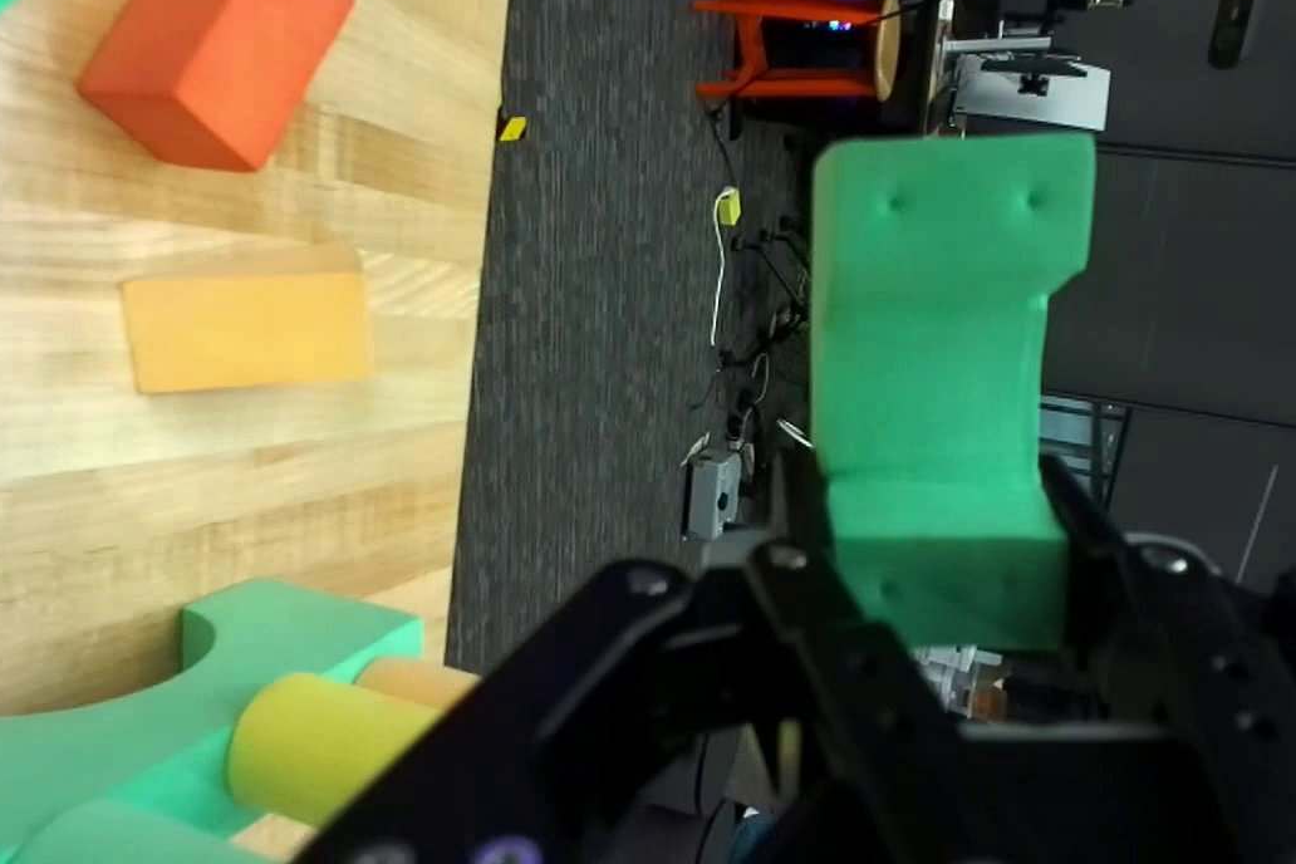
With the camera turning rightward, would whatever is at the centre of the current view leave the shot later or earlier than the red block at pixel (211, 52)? later
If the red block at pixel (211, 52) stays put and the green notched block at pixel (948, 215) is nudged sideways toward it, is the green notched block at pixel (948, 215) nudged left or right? left
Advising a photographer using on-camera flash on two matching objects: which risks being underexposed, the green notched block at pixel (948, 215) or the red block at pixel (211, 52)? the red block
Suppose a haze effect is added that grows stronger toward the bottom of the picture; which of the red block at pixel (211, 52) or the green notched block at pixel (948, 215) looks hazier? the green notched block
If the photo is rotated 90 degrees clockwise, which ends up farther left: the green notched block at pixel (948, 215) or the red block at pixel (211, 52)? the green notched block
